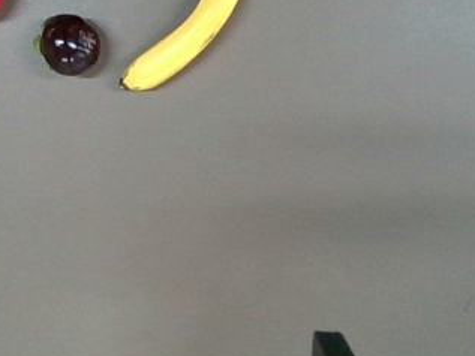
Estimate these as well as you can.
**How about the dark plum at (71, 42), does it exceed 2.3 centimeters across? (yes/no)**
yes

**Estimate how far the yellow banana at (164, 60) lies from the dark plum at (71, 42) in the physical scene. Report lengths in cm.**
9.2 centimeters

